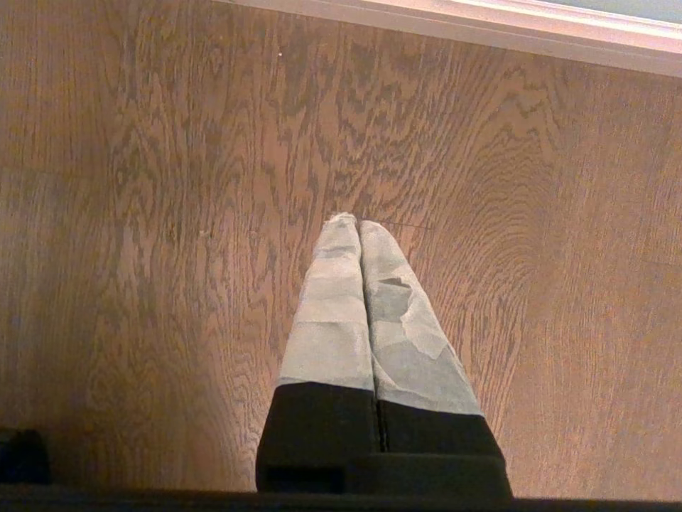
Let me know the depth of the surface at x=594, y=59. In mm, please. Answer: 534 millimeters
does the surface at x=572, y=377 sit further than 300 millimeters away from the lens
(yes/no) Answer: yes
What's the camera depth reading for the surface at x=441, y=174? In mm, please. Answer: 543 millimeters
